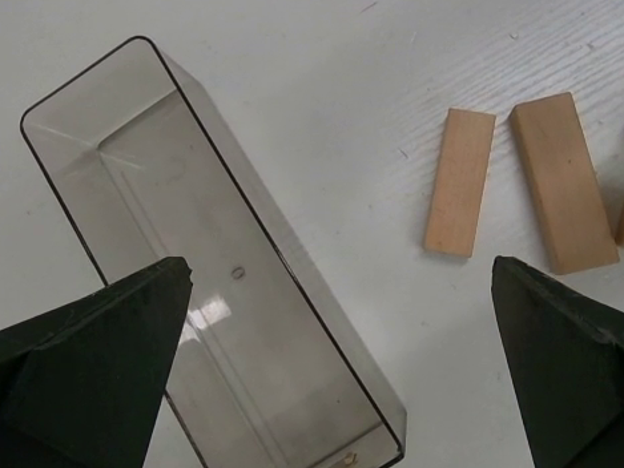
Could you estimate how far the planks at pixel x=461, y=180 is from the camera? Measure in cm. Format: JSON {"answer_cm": 25.9}
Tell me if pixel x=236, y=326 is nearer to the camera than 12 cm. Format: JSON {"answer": false}
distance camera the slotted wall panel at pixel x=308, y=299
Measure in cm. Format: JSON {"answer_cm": null}
